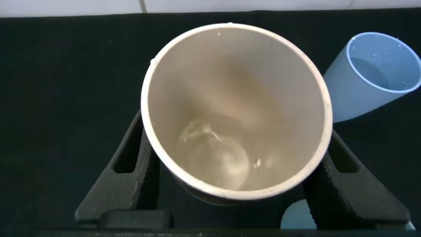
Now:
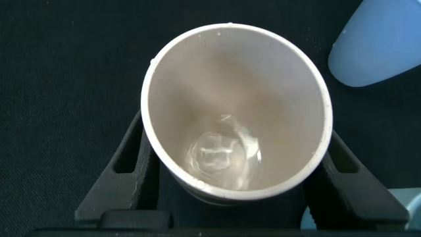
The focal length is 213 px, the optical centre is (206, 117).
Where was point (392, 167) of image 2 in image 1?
hidden
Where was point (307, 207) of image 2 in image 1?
[288, 211]
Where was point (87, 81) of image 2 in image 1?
[130, 108]
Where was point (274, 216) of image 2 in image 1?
[262, 216]
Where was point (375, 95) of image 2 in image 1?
[345, 131]
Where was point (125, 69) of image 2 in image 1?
hidden
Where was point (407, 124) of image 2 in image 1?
[367, 155]
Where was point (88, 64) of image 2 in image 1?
[131, 94]
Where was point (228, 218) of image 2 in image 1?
[228, 215]
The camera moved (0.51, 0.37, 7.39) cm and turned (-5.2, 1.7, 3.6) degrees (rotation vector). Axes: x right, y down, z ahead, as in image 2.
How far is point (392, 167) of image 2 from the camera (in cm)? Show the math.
Same point in image 1: hidden, so can't triangulate
Depth by eye ≈ 18.8 cm
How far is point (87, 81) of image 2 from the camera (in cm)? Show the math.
Same point in image 1: (130, 108)
Lens distortion: small
Without the rotation = (130, 108) rotated by (5.2, -1.7, -3.6) degrees = (121, 93)
Shift in x = 121 − 87 = 34 px
Pixels from centre = 121 − 206 = -85 px
Depth = (focal length × move right − pixels from centre × move ahead) ÷ shift = (213 × 0.51 − (-85) × 7.39) ÷ 34 = (108.63 − (-628.15)) ÷ 34 = 736.78 ÷ 34 = 21.7 cm
